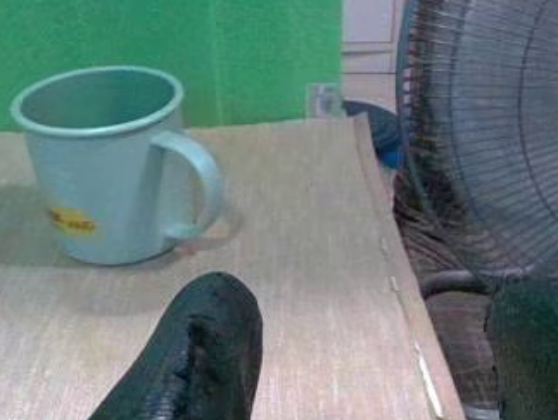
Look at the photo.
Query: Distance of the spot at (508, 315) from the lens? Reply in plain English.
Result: Looking through the camera, the spot at (508, 315) is about 8.9cm away.
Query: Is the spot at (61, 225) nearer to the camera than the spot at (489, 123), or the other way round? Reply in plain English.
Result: Checking the spot at (489, 123) against the spot at (61, 225), the one with less depth is the spot at (61, 225).
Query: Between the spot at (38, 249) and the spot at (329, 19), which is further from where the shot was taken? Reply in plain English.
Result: Given the spot at (329, 19) and the spot at (38, 249), the farther one from the lens is the spot at (329, 19).
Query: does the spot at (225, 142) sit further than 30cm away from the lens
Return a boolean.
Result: true
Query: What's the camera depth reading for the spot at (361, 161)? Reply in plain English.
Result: The range from the camera to the spot at (361, 161) is 44.5cm.
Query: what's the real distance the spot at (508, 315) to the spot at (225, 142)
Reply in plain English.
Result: The straight-line distance between the spot at (508, 315) and the spot at (225, 142) is 40.1cm.
